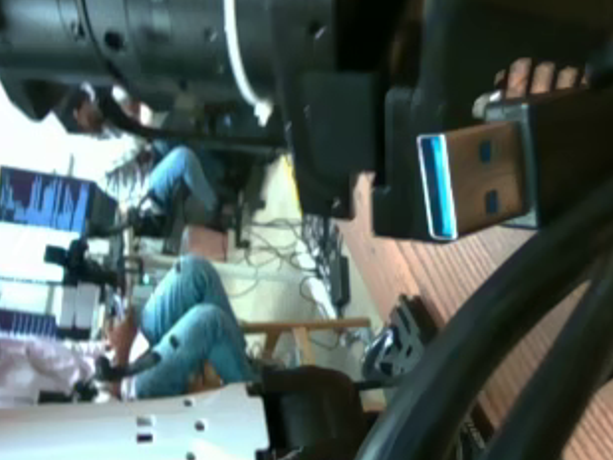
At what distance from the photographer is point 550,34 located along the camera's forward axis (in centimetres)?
11.5

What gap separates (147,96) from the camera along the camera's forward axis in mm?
183

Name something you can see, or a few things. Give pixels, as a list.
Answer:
- rectangular metal plug [479, 183]

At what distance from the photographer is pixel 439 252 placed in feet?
1.76

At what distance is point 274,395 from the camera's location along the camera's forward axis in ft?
1.26

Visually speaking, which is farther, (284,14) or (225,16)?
(225,16)

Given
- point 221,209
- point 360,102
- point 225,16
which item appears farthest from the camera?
point 221,209

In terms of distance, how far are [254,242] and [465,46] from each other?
3127 mm

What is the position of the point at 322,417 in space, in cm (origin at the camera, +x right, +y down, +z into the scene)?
(1.0, 11.1, 37.6)

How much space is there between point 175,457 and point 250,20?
0.27 meters

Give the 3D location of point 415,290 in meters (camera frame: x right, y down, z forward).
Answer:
(0.097, 0.054, 0.562)

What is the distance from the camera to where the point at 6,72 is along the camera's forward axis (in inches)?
7.44

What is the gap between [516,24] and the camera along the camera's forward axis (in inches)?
4.45

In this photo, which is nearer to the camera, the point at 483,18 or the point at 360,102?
the point at 483,18

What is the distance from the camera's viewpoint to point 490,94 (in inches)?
4.89

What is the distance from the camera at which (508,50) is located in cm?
11.6

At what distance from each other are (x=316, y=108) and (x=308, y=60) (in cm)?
1.0
